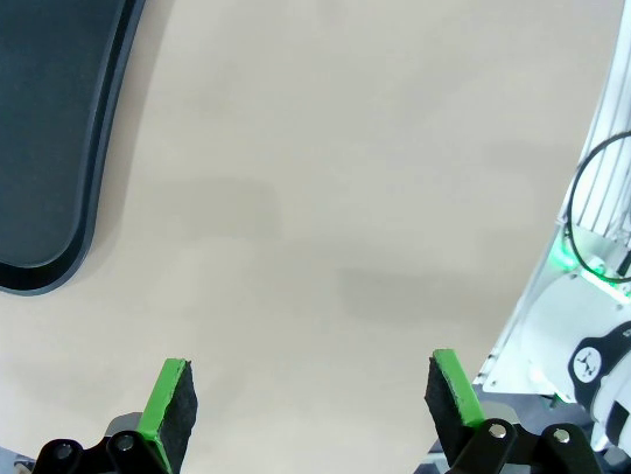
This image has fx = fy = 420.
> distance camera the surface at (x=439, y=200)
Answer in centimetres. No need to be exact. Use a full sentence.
The surface at (x=439, y=200) is at a depth of 26 centimetres.
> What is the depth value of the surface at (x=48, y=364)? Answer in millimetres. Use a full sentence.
The distance between the lens and the surface at (x=48, y=364) is 257 millimetres.
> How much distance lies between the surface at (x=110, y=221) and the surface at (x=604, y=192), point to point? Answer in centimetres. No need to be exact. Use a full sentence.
The surface at (x=110, y=221) and the surface at (x=604, y=192) are 53 centimetres apart.
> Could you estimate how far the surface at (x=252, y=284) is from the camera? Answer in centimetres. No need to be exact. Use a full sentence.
The distance from the camera to the surface at (x=252, y=284) is 26 centimetres.
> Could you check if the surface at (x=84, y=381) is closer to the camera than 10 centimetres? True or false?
false
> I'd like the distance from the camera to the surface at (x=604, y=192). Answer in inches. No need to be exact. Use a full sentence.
Relative to the camera, the surface at (x=604, y=192) sits at a depth of 17 inches.
